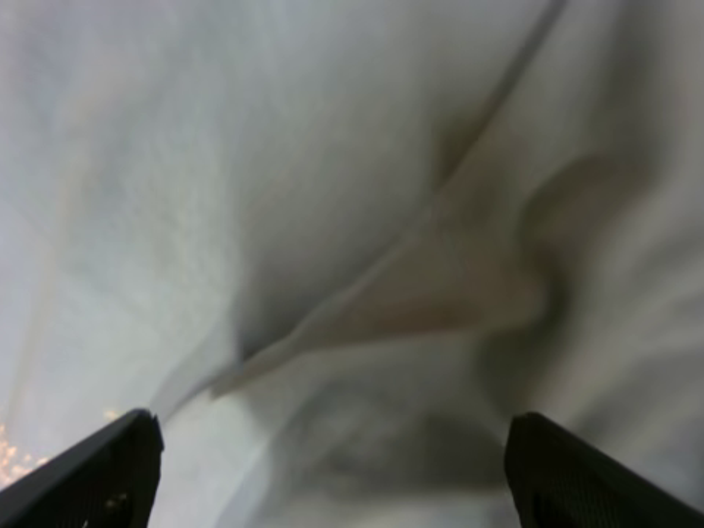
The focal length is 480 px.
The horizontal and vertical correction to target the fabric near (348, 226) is 0.4 cm right and 3.1 cm up.
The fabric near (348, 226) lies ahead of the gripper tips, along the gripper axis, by 3.7 cm.
